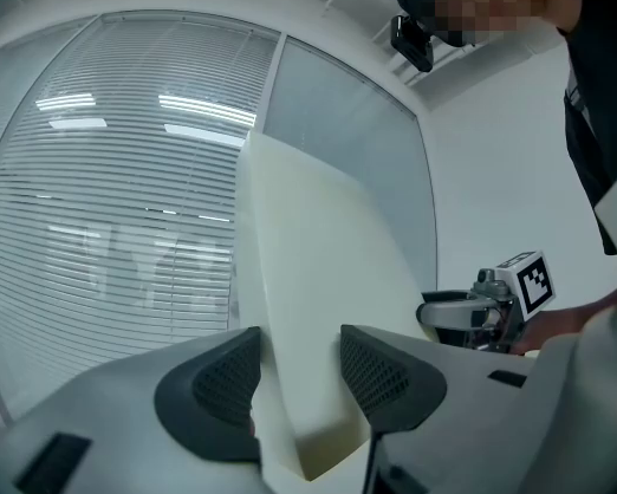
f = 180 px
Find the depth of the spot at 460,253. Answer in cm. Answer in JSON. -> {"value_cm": 92.8}
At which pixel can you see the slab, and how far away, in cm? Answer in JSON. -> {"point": [311, 288], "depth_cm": 11.2}
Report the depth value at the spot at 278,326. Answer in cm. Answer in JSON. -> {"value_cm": 9.3}
